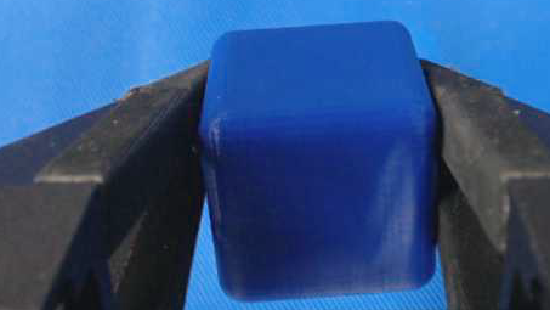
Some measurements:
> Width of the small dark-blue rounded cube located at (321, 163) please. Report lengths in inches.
1.4
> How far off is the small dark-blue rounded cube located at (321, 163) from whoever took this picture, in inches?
4.6
